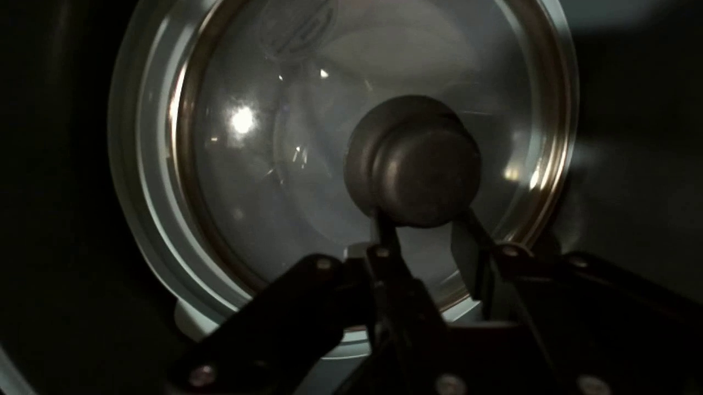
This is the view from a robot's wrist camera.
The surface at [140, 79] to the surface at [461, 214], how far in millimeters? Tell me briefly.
Best guess: 152mm.

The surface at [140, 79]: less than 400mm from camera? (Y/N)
Y

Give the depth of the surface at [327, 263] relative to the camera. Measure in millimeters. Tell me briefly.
119mm, roughly.

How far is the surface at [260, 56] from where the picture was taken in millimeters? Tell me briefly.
Roughly 193mm from the viewpoint.

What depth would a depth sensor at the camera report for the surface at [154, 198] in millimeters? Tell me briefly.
Close to 194mm.

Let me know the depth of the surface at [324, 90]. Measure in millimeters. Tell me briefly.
The camera is 201mm from the surface at [324, 90].

